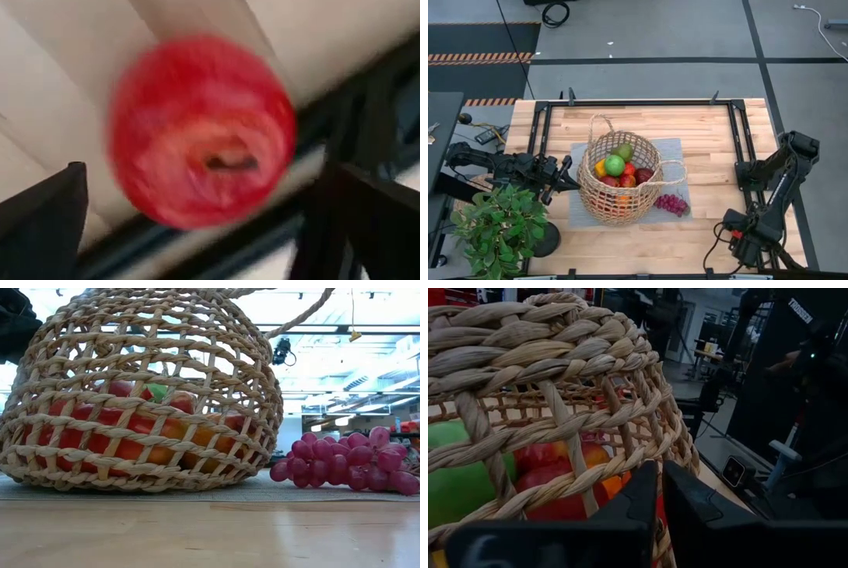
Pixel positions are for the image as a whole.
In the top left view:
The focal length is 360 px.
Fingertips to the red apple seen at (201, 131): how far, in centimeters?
2.7 cm
